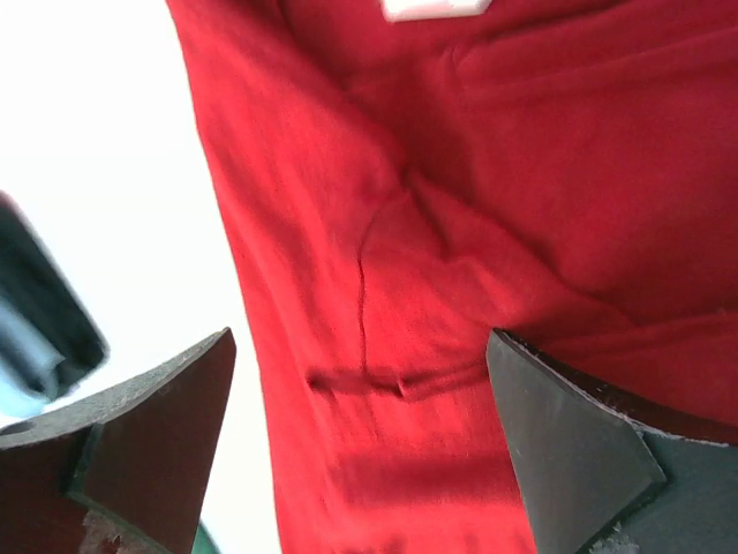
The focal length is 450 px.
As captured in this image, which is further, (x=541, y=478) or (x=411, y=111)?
(x=411, y=111)

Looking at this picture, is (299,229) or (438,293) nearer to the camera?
(438,293)

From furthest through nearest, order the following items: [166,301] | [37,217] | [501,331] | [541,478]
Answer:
[37,217] > [166,301] > [501,331] > [541,478]

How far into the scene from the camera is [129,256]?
340 millimetres

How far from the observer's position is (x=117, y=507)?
79 millimetres

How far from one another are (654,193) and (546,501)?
0.265 ft

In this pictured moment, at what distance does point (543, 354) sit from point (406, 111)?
0.275ft

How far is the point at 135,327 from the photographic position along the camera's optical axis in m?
0.401

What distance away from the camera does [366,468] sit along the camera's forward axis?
19.1 cm

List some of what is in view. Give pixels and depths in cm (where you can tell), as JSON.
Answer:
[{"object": "cloth", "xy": [484, 231], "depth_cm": 13.7}, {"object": "white neck label", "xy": [434, 7]}]

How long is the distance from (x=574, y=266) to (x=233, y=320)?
0.201 meters

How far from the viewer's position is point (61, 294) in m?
0.458

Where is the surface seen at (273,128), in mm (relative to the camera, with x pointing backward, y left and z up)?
(-166, 34, 55)

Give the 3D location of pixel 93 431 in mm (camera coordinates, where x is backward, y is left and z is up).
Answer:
(-73, 45, -25)

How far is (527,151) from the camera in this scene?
12.7 cm

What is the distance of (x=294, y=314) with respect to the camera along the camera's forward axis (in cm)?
18.2

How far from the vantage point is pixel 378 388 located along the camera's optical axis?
0.577 feet

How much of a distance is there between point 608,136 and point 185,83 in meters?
0.176
